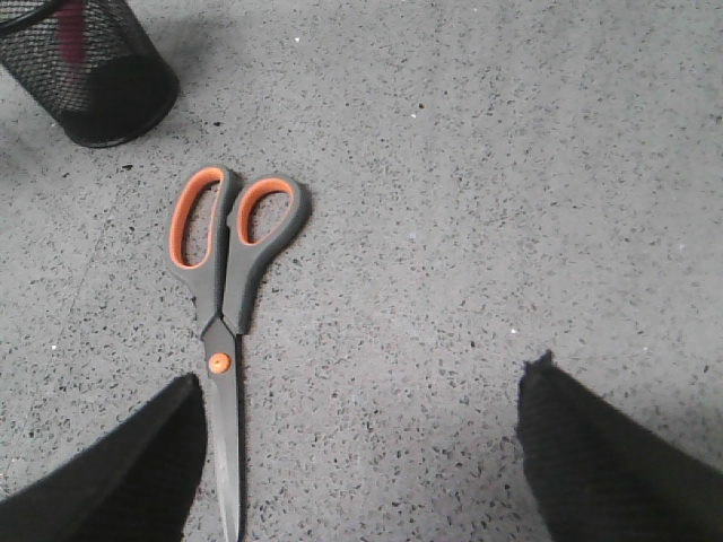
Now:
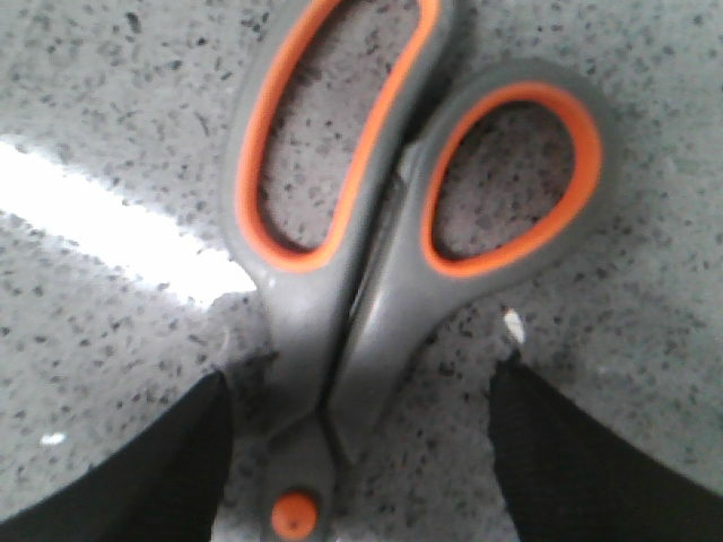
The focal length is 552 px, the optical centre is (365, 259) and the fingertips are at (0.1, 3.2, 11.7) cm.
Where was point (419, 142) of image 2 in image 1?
[231, 211]
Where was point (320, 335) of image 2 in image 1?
[211, 285]
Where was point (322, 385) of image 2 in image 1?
[216, 303]
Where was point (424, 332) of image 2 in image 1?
[250, 266]
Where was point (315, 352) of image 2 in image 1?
[210, 292]
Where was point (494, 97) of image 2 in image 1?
[252, 189]
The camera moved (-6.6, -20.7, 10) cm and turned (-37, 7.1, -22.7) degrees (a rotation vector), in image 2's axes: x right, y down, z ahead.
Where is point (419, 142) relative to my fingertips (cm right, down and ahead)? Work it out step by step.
Same point in image 1: (231, 211)
Lens distortion: small
With the camera's turn undone = (231, 211) rotated by (37, -7.1, 22.7) degrees = (222, -341)
Disparity in y = -341 - 142 = -483 px
Pixels from centre = -341 - 259 = -600 px
Depth = (focal length · move down - pixels from centre · move ahead) / disparity = (552 · (-20.7) - (-600) · 10) / (-483) = (-11426.4 - (-6000)) / (-483) = -5426.4 / (-483) = 11.2 cm
Right of the camera = (x - centre x) · depth / focal length = (419 - 365) · 11.2 / 552 = 1.1 cm
Down from the camera = (y - centre y) · depth / focal length = (142 - 259) · 11.2 / 552 = -2.4 cm
From the fingertips = (right, down, depth) - fingertips = (1.1, -2.4, 11.2) - (0.1, 3.2, 11.7) = (1.0, -5.6, -0.5) cm
Between the fingers? no
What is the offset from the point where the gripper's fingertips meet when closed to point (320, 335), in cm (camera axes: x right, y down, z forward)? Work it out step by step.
Same point in image 1: (211, 285)
Lens distortion: small
With the camera's turn undone = (211, 285) rotated by (37, -7.1, 22.7) degrees = (171, -225)
Disparity in y = -225 - 335 = -560 px
Pixels from centre = -225 - 259 = -484 px
Depth = (focal length · move down - pixels from centre · move ahead) / disparity = (552 · (-20.7) - (-484) · 10) / (-560) = (-11426.4 - (-4840)) / (-560) = -6586.4 / (-560) = 11.8 cm
Right of the camera = (x - centre x) · depth / focal length = (320 - 365) · 11.8 / 552 = -1.0 cm
Down from the camera = (y - centre y) · depth / focal length = (335 - 259) · 11.8 / 552 = 1.6 cm
From the fingertips = (right, down, depth) - fingertips = (-1.0, 1.6, 11.8) - (0.1, 3.2, 11.7) = (-1.1, -1.6, 0.1) cm
Between the fingers? maybe
